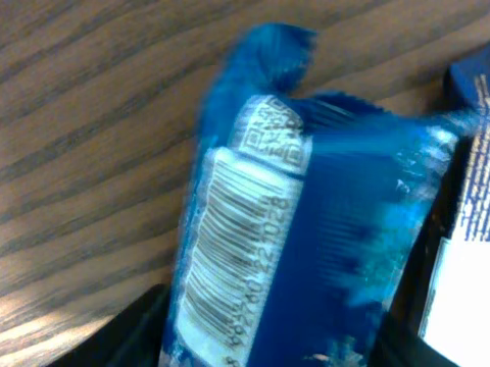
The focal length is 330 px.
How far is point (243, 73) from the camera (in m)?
0.07
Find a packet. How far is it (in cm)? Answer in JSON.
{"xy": [320, 168], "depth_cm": 5.3}
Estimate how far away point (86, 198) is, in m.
0.09
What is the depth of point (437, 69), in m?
0.08
